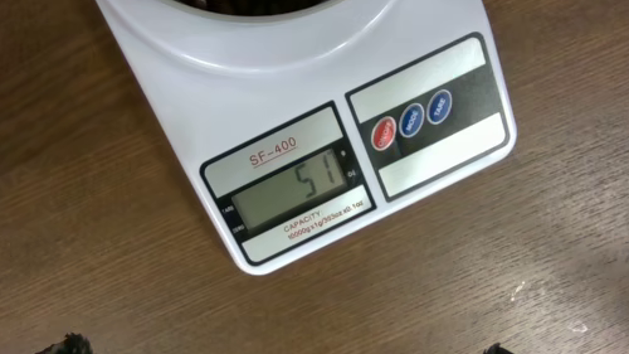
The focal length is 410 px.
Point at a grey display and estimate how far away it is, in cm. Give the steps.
Position in the image: (307, 182)
Endpoints: (240, 214), (339, 167)
Size in the image = √((339 − 240)² + (214 − 167)²) = 110 px
Actual size ≈ 5.1 cm
Depth = focal length × actual size ÷ size in the image = 410 × 5.1 ÷ 110 = 19.0 cm
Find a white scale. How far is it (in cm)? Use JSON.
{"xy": [332, 105], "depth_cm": 18.2}
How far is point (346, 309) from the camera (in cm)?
22.2
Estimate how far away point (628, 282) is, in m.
0.234
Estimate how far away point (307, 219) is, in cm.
19.5
